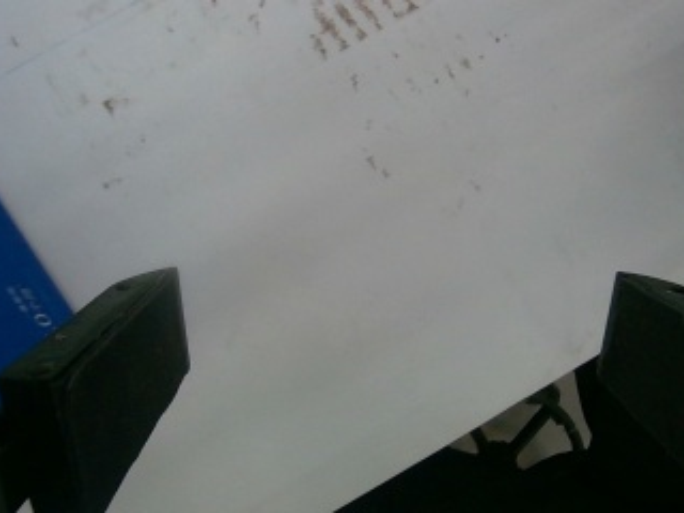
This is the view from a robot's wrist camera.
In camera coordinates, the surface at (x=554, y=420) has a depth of 826 mm.
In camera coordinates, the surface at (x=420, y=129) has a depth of 258 mm.
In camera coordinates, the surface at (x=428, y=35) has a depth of 255 mm.
